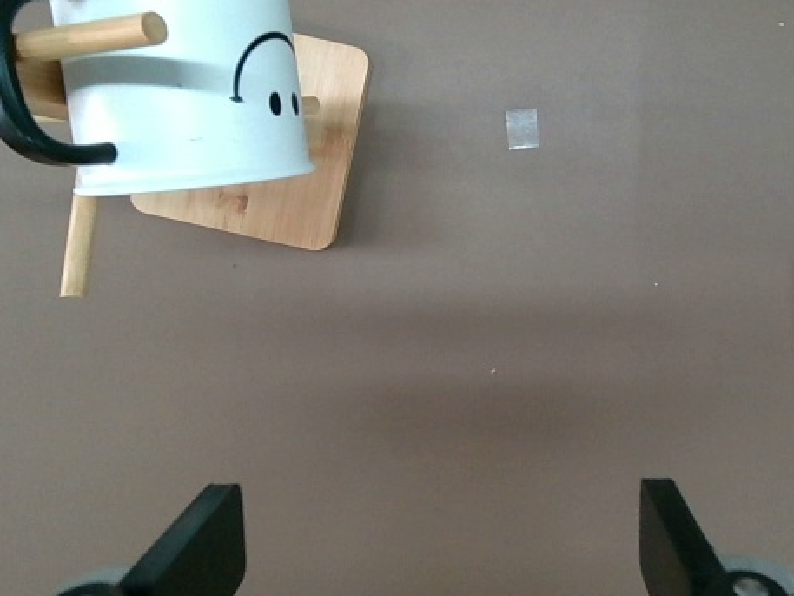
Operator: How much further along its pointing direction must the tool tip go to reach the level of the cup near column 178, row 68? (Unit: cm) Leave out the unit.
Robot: 8.4
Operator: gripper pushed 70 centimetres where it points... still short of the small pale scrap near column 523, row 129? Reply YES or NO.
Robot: NO
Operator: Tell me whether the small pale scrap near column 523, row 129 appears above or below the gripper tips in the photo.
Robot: above
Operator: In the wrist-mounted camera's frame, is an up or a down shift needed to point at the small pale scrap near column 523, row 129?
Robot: up
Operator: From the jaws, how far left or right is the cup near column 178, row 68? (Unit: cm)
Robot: left: 10.0
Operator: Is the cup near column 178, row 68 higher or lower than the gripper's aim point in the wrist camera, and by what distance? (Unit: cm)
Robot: up: 11.7
